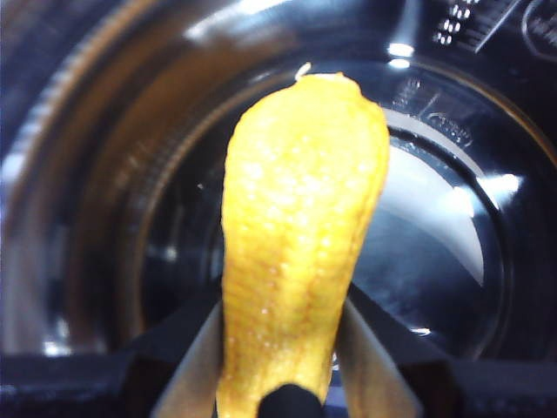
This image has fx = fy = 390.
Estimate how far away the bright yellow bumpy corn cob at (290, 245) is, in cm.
9.5
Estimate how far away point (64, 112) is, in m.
0.115
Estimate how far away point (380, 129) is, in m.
0.092
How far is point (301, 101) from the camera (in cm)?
9.0
